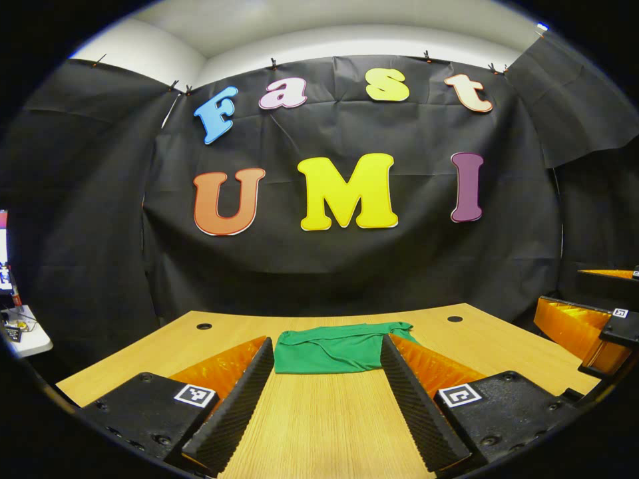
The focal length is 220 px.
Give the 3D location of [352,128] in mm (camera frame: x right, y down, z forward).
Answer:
(125, -478, 702)

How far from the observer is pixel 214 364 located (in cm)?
8.7

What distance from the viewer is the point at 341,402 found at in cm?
26.0

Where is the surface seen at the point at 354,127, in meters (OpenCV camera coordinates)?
(0.133, -0.485, 0.701)

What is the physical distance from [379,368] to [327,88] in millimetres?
1110

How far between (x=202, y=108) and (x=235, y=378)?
1178 millimetres

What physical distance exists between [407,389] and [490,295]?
93.6cm

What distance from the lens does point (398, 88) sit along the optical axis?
651 mm

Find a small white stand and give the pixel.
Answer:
(29,336)

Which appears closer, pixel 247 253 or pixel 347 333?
pixel 347 333

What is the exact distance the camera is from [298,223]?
757 mm

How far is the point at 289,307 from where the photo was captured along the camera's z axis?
0.756 m

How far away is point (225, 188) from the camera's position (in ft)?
2.454

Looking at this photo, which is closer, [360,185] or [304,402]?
[304,402]

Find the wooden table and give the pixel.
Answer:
(327, 426)

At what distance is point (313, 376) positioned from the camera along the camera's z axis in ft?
1.125

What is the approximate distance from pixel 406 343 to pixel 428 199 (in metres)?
0.685

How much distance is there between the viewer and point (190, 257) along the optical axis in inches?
29.08

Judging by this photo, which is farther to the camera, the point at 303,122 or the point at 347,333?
the point at 303,122

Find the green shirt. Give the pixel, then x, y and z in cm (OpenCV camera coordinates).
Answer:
(333, 349), at (3.4, 29.9, 44.7)
